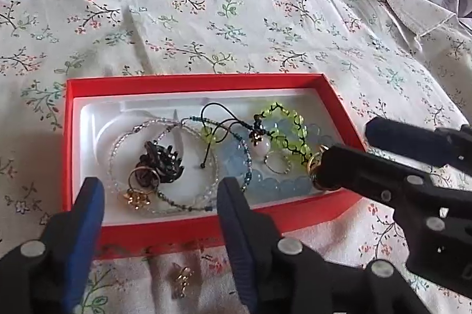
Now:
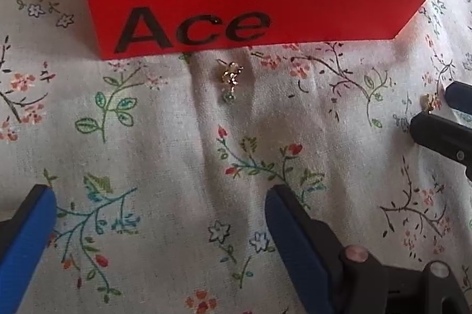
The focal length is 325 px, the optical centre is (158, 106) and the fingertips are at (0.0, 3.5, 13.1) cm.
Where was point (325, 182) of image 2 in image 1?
out of view
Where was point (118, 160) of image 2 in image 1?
out of view
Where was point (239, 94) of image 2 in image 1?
[189, 292]
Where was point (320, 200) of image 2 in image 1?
out of view
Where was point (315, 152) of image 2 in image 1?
out of view
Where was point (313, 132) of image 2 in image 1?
out of view
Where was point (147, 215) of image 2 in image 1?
out of view
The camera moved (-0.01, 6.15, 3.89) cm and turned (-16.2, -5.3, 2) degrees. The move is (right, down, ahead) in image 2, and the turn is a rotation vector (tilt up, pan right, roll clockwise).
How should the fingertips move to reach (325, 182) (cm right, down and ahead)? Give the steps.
In image 1: out of view, so can't triangulate
Depth by eye ≈ 12.0 cm
Right of the camera ≈ 7.0 cm
Down from the camera ≈ 3.2 cm
From the fingertips = (right, down, depth) - fingertips = (7.0, 3.2, 12.0) - (0.0, 3.5, 13.1) = (7.0, -0.3, -1.1) cm
If I closed now, would that point be between the fingertips? no
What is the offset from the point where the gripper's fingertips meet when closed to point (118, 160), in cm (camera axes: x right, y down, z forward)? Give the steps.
In image 1: out of view, so can't triangulate
Depth by eye ≈ 13.0 cm
Right of the camera = (x - centre x) × depth / focal length = (118 - 158) × 13.0 / 325 = -1.6 cm
Down from the camera = (y - centre y) × depth / focal length = (160 - 106) × 13.0 / 325 = 2.2 cm
From the fingertips = (right, down, depth) - fingertips = (-1.6, 2.2, 13.0) - (0.0, 3.5, 13.1) = (-1.6, -1.3, -0.1) cm
If I closed now, would that point be between the fingertips? maybe
